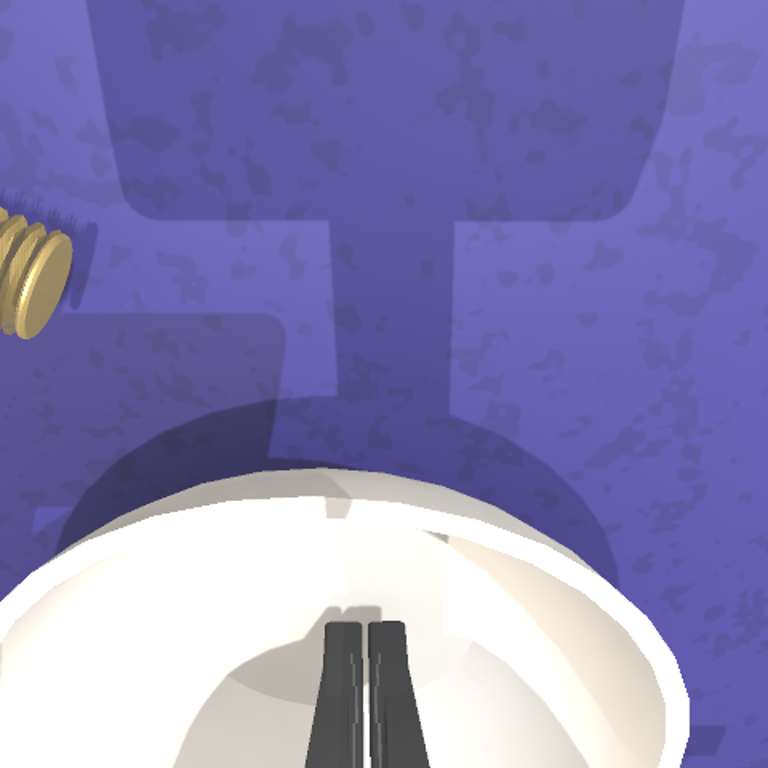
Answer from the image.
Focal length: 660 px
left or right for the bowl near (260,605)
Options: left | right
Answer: left
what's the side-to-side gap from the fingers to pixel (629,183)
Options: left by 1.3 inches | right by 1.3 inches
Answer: right by 1.3 inches
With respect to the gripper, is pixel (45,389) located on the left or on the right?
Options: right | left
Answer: left
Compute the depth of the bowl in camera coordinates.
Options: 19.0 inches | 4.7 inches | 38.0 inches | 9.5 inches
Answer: 4.7 inches
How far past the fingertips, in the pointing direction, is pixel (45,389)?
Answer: 0.5 inches.
